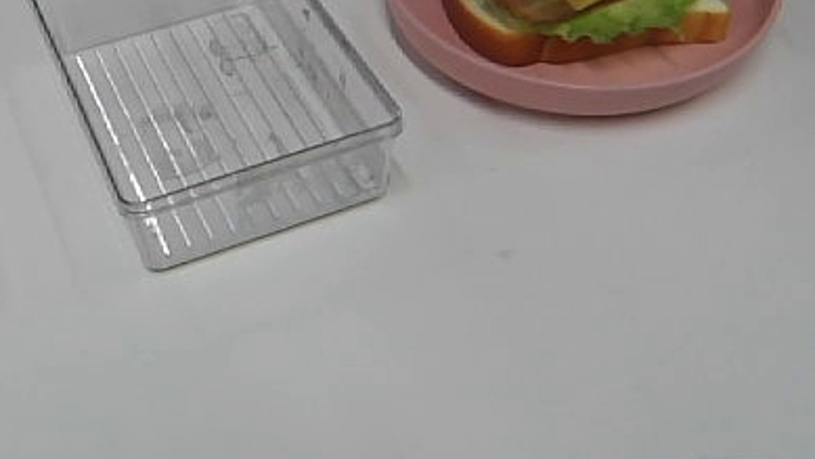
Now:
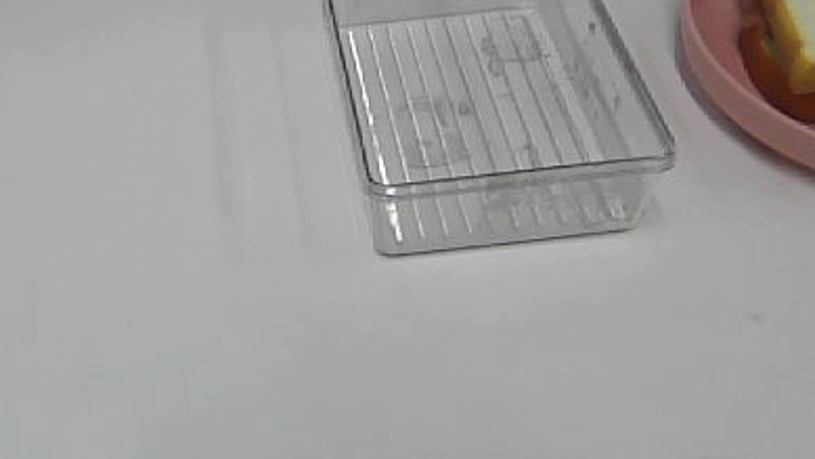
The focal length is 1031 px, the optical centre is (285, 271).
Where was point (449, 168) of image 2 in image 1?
[202, 173]
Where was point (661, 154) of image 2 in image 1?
[390, 120]
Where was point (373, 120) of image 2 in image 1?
[119, 140]
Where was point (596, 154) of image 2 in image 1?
[335, 131]
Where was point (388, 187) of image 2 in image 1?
[145, 203]
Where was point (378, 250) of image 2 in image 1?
[147, 267]
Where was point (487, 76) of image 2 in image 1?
[220, 77]
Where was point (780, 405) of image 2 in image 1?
[540, 329]
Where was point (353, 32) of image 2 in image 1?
[81, 57]
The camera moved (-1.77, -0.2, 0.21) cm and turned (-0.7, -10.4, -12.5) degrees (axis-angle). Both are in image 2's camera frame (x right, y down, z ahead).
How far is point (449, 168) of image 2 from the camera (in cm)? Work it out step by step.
In image 1: (202, 173)
Lens distortion: small
Without the rotation = (202, 173) rotated by (0.7, 10.4, 12.5) degrees = (413, 165)
Disparity in x = 413 − 449 = -36 px
Pixels from centre = 413 − 285 = 128 px
Depth = (focal length × move right − pixels from centre × move ahead) / disparity = (1031 × (-1.77) − 128 × 0.21) / (-36) = (-1824.87 − 26.88) / (-36) = -1851.75 / (-36) = 51.4 cm
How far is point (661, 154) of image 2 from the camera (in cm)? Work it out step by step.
In image 1: (390, 120)
Lens distortion: small
Without the rotation = (390, 120) rotated by (0.7, 10.4, 12.5) degrees = (617, 149)
Disparity in x = 617 − 661 = -44 px
Pixels from centre = 617 − 285 = 332 px
Depth = (focal length × move right − pixels from centre × move ahead) / disparity = (1031 × (-1.77) − 332 × 0.21) / (-44) = (-1824.87 − 69.72) / (-44) = -1894.59 / (-44) = 43.1 cm
